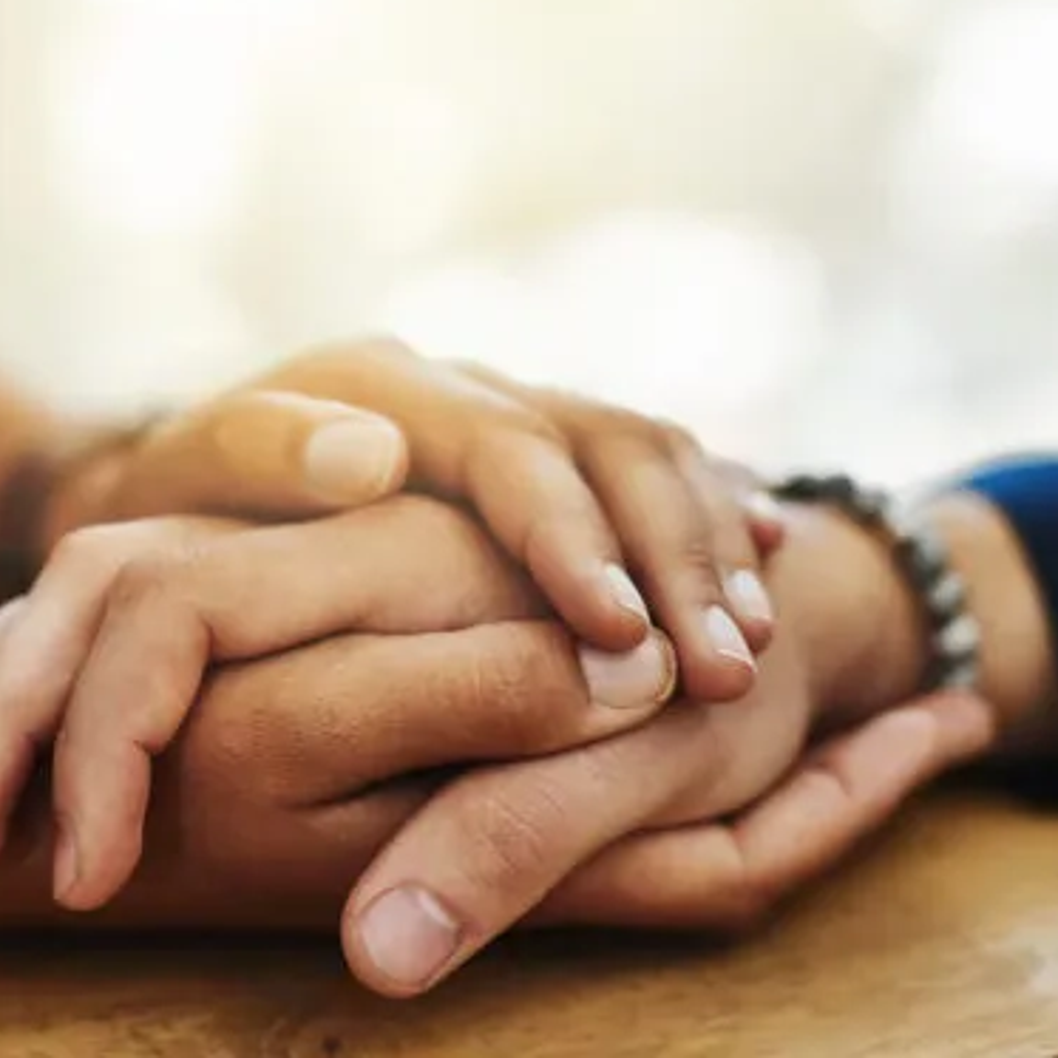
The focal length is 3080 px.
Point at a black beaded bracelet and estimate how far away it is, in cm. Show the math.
Location: (917, 571)
Edges: (832, 475), (979, 676)
Size in the image = sqrt((979 - 832)^2 + (676 - 475)^2) = 249 px
Physical size: about 5.0 cm
Distance = focal length * physical size / size in the image = 3080 * 5.0 / 249 = 61.8 cm
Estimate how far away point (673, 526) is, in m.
0.551
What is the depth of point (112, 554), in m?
0.546
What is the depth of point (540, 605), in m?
0.547
